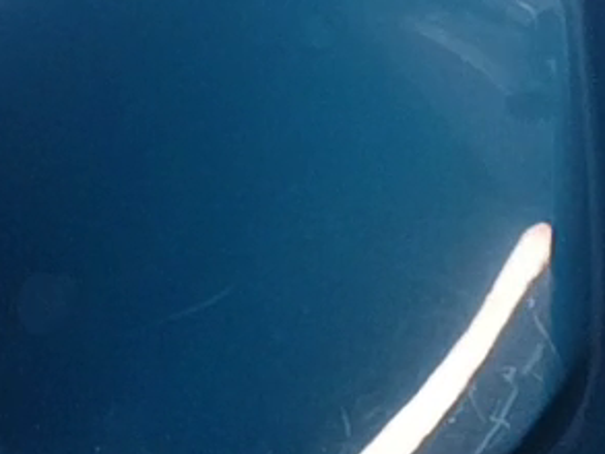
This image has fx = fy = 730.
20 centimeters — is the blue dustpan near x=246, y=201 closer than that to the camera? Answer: Yes.
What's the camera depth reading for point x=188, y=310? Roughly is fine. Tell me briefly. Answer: The picture puts point x=188, y=310 at a depth of 10 centimeters.
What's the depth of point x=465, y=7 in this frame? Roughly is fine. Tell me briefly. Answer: By my estimate, point x=465, y=7 is 12 centimeters from the camera.
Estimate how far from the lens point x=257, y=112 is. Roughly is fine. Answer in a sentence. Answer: Relative to the camera, point x=257, y=112 sits at a depth of 11 centimeters.
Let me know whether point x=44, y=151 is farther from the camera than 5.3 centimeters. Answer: Yes.
